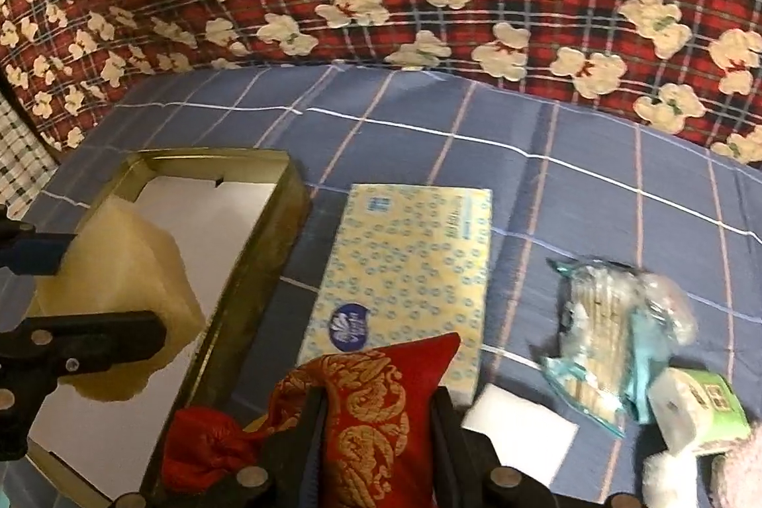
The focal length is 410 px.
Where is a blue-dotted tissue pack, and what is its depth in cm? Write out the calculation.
Position in the image: (411, 252)
Opposite edges: (329, 259), (484, 300)
Size in pixels = √((484 - 329)² + (300 - 259)²) = 160 px
Real size ≈ 9.1 cm
Depth = focal length · real size / size in pixels = 410 · 9.1 / 160 = 23.3 cm
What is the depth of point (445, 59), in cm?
38.8
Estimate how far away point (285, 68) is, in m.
0.454
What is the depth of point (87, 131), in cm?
71.9
